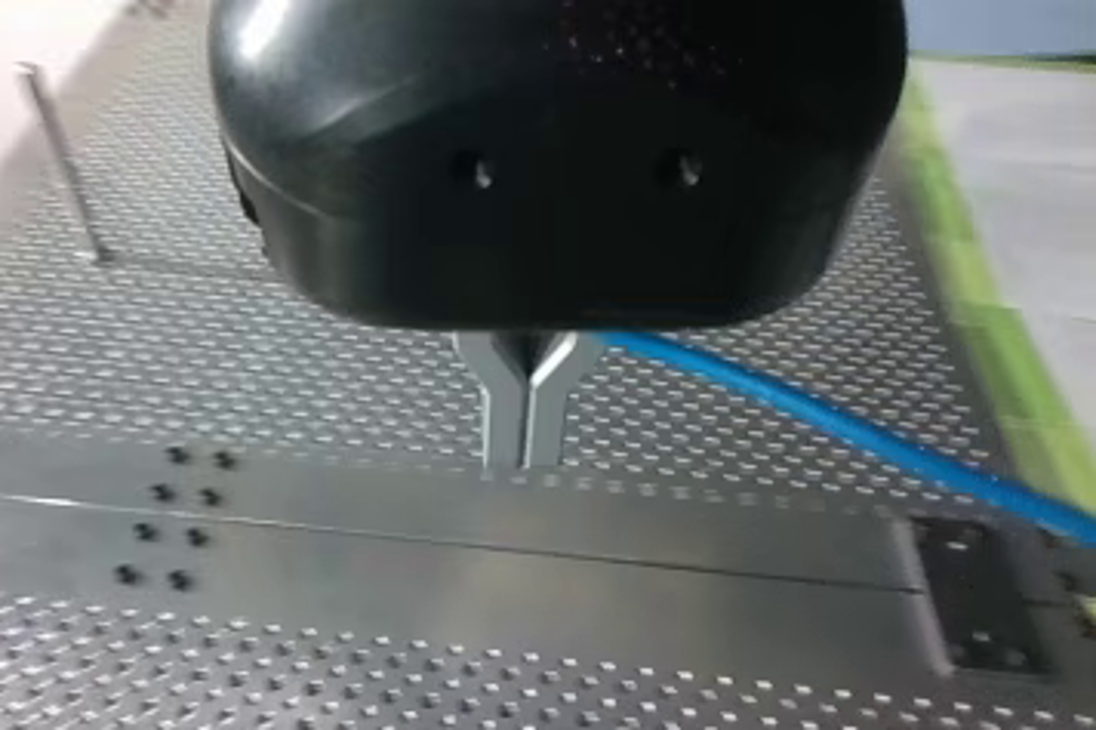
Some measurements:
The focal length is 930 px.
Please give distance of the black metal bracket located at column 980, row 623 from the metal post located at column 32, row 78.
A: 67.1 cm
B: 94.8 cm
A
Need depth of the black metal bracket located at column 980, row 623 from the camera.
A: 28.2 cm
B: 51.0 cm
B
